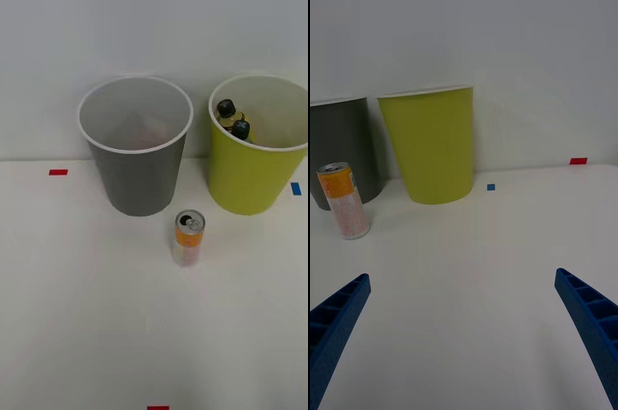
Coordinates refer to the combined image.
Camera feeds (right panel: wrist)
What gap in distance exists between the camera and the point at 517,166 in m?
0.696

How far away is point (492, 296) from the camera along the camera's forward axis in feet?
1.036

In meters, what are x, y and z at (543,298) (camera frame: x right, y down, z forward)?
(0.098, 0.114, 0.305)

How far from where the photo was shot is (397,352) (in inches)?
10.32

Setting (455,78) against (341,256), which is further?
(455,78)

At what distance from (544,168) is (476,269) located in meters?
0.429

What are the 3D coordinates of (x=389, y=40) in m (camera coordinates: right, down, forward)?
(-0.166, -0.370, 0.558)

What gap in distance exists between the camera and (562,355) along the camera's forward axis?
243 millimetres

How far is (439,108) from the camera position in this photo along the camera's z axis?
44.9 centimetres

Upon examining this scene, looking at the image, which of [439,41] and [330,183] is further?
[439,41]

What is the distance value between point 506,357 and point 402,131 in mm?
404

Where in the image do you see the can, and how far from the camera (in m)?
(344, 199), 0.424 m

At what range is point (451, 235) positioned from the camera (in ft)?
1.459

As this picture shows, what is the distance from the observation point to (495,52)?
561mm

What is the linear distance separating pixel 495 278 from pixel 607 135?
529 mm

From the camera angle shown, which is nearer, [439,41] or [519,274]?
[519,274]

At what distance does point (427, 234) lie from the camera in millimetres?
456

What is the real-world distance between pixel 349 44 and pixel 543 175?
553 millimetres
